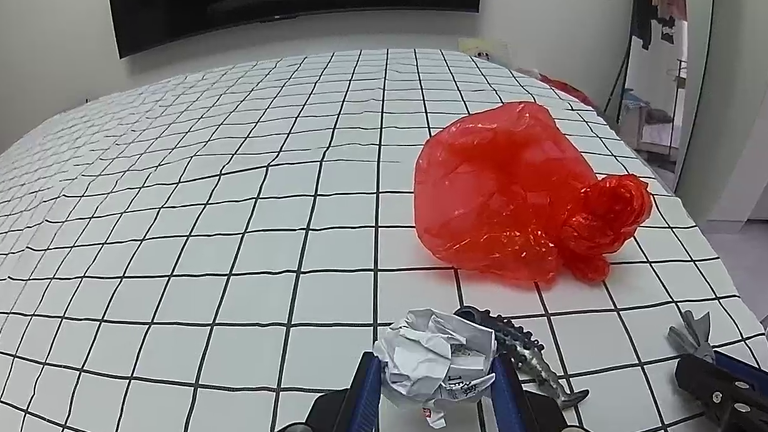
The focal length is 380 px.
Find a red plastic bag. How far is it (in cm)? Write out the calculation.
Pixel: (510, 202)
Endpoints: (473, 270), (566, 137)
Apparent span = sqrt((566 - 473)^2 + (270 - 137)^2) = 162 px
Real span: about 8.6 cm
Depth = focal length * real span / apparent span = 380 * 8.6 / 162 = 20.2 cm
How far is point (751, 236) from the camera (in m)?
1.53
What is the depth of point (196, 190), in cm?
27.2
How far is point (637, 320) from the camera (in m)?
0.20
